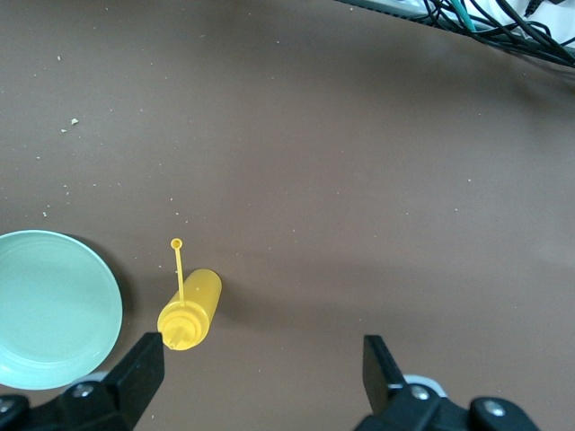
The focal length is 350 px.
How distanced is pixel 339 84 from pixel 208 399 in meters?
0.461

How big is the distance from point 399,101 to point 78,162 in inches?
16.76

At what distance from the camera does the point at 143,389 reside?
5.07 inches

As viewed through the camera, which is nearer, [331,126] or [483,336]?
[331,126]

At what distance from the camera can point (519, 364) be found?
51.9 cm

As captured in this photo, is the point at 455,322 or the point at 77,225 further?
the point at 455,322

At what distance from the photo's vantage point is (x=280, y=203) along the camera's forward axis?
0.465 m

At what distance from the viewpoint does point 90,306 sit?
44.3 cm

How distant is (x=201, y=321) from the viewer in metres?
0.323

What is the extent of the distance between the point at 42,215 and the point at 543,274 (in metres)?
0.698

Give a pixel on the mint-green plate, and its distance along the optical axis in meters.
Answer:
(54, 305), 0.439 meters

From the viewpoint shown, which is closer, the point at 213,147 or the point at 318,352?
the point at 213,147

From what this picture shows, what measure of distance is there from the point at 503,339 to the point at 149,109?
0.595 m

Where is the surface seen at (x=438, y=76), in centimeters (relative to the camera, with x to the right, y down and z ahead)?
(20.5, -19.3, 47.5)

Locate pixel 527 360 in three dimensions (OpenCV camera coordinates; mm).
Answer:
(359, 217, 520)

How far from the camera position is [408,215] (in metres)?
0.484

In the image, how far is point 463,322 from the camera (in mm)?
504

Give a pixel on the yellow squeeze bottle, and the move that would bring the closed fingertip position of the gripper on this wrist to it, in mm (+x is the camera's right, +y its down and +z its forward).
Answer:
(190, 310), offset (-81, 27, 157)

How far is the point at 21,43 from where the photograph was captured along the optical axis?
1.372 ft
